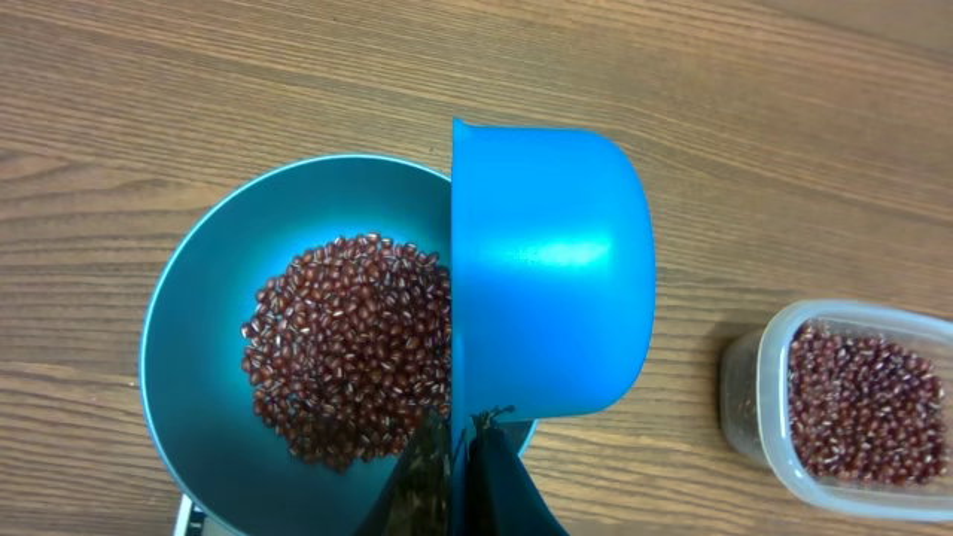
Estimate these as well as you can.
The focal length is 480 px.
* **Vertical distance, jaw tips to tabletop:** 211 millimeters.
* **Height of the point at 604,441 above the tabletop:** 0 millimeters.
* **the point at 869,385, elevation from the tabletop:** 34 millimeters.
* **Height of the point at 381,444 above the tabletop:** 54 millimeters.
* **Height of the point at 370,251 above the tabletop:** 48 millimeters.
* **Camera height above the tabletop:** 309 millimeters.
